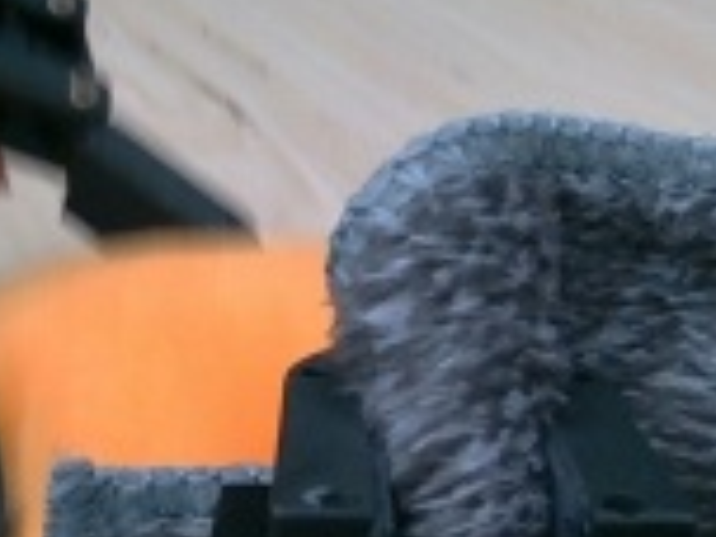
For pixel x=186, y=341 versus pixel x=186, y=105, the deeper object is pixel x=186, y=105.
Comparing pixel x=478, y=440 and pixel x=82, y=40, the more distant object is pixel x=82, y=40.
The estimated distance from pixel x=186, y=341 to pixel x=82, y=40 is 98 millimetres.
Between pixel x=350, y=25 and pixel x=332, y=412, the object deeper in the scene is pixel x=350, y=25.
